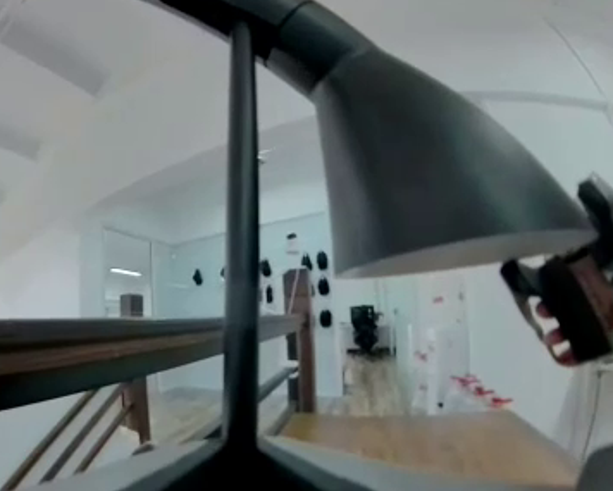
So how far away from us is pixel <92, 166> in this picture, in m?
2.207 m

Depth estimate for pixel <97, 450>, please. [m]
1.052 m

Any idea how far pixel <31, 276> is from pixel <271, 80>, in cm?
410.7 cm

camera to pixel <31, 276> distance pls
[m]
2.488 m

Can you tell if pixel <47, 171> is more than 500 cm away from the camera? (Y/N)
N

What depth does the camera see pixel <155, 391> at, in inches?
121.3 in

